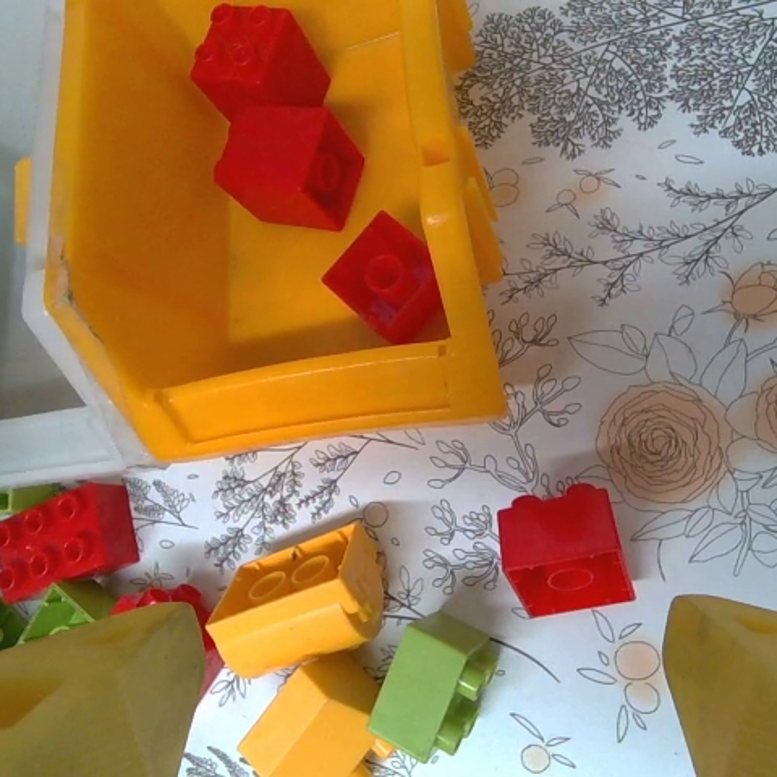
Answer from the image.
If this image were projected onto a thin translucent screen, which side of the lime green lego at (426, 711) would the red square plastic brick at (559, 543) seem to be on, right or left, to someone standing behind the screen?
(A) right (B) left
B
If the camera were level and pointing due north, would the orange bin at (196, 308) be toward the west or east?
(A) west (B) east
A
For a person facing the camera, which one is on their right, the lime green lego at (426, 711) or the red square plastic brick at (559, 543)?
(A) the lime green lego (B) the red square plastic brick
A
